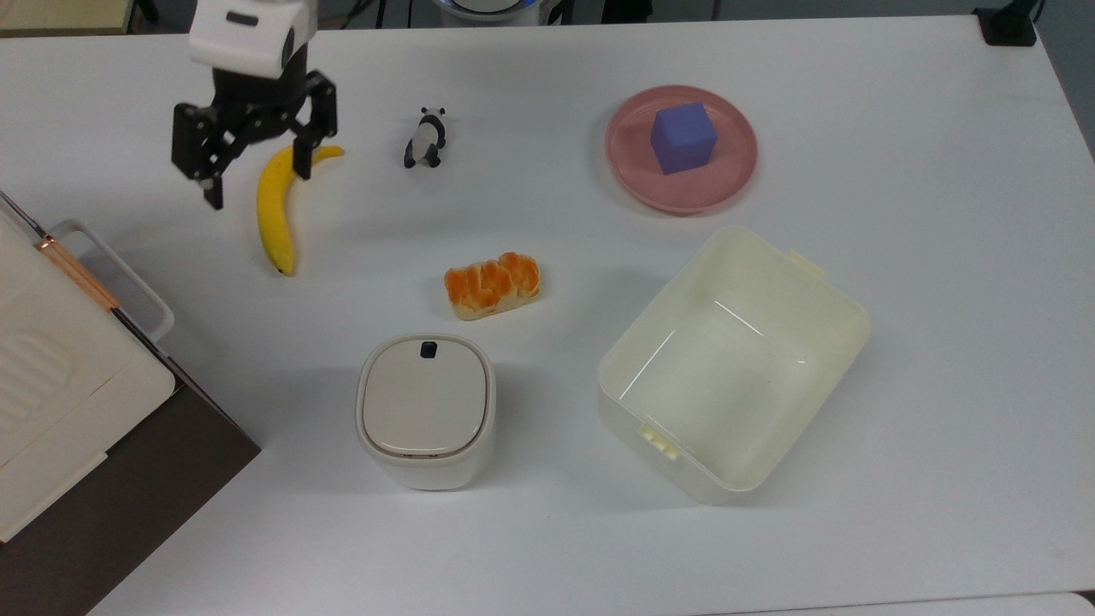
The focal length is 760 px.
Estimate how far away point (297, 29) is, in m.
0.574
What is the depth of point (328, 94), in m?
0.695
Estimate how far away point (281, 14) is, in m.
0.557
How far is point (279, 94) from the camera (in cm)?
62.2
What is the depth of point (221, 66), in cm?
54.2
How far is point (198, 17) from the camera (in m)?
0.537
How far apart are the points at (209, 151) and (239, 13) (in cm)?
15.8
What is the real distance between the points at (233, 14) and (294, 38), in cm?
4.5
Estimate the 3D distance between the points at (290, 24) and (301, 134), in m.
0.152
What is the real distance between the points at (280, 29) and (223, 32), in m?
0.038
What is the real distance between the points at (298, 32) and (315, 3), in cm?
3.2
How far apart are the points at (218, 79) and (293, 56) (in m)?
0.065
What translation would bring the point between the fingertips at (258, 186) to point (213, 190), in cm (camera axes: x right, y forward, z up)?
-2.2, -4.8, -1.1
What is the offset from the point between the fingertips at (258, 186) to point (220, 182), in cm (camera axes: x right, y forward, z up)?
-1.4, -5.3, -0.5
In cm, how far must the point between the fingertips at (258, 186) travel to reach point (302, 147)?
5.6
